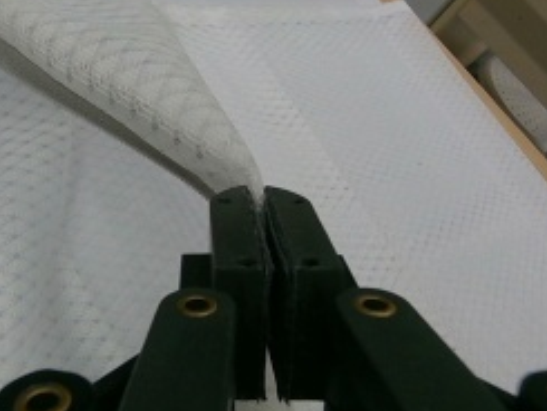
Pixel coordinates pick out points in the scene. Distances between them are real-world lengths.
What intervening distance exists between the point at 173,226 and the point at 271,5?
0.21 m

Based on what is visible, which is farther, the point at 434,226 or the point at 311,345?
the point at 434,226

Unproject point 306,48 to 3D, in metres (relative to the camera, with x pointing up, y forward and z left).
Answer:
(0.106, 0.330, -0.022)

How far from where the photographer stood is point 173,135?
0.12 metres

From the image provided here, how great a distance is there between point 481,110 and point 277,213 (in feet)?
1.10

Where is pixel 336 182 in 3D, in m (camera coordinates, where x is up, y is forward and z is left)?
(0.013, 0.270, -0.033)

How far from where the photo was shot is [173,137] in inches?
4.82

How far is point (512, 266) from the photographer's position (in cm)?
31.0

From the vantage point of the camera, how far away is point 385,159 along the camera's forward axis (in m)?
0.30

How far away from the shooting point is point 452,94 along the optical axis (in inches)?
15.16

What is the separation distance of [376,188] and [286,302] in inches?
8.43

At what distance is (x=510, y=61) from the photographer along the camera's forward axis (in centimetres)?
138.0

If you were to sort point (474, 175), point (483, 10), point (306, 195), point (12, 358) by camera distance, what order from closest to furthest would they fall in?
1. point (12, 358)
2. point (306, 195)
3. point (474, 175)
4. point (483, 10)

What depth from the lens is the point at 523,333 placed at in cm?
27.9

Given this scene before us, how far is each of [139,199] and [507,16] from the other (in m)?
1.42

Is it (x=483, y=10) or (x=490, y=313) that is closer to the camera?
(x=490, y=313)

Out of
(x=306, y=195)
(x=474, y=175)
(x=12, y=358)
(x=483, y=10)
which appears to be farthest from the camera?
(x=483, y=10)

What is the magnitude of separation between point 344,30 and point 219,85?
147mm

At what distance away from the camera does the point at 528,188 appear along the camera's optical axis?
1.196ft

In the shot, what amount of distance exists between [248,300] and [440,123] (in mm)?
318

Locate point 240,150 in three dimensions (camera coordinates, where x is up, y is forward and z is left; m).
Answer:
(0.014, 0.121, 0.009)

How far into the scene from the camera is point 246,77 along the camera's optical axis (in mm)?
282

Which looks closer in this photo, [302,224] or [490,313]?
[302,224]
